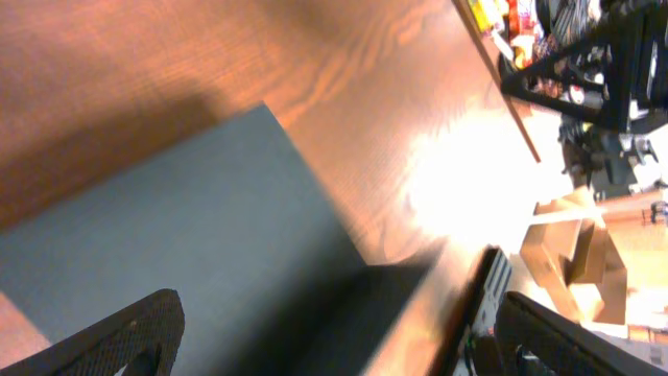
[request] Estimate the camera's range to point (x=195, y=68).
1) 344 millimetres
2) 187 millimetres
[reply] 1) 344 millimetres
[request] Tell me the distance from the viewpoint to point (x=139, y=173).
1) 384 millimetres
2) 225 millimetres
[reply] 2) 225 millimetres
[request] Could you check which is nearer to the camera, point (x=521, y=187) or point (x=130, y=122)?
1) point (x=521, y=187)
2) point (x=130, y=122)
[reply] 2) point (x=130, y=122)
[request] Looking at this photo, what's the depth of point (x=153, y=178)?
1) 231 millimetres
2) 767 millimetres
3) 514 millimetres
4) 344 millimetres
[reply] 1) 231 millimetres
[request] Please determine how far apart point (x=130, y=122) and point (x=529, y=339) are.
1) 173 millimetres
2) 328 millimetres
[reply] 2) 328 millimetres
[request] Please report the distance between the lens and point (x=529, y=339).
1) 77 millimetres
2) 37 millimetres
3) 8 millimetres
4) 18 millimetres
[reply] 1) 77 millimetres
[request] What's the camera depth reading for point (x=138, y=252)?
1) 302 millimetres
2) 211 millimetres
[reply] 2) 211 millimetres
